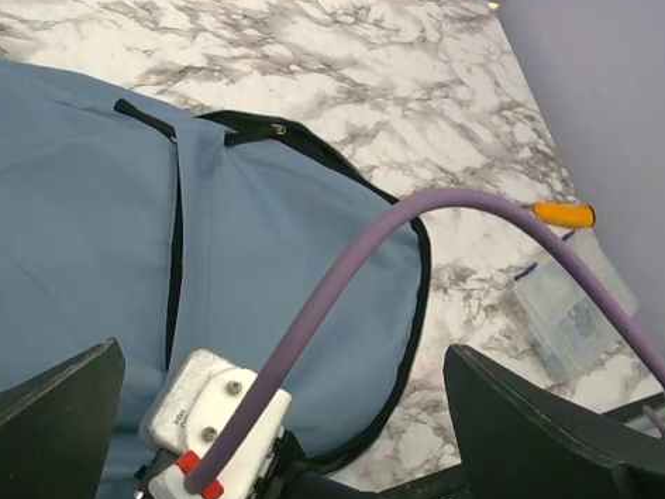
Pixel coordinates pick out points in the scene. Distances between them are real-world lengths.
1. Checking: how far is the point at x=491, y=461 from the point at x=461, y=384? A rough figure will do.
24 mm
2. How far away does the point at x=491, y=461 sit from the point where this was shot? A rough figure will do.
113 mm
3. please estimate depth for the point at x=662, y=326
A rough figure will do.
841 mm
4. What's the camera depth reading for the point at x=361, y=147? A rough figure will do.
692 mm
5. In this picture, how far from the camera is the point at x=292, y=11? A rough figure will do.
736 mm
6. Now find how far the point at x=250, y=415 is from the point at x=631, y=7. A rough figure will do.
946 mm
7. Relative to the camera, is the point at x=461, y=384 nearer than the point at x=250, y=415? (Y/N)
Y
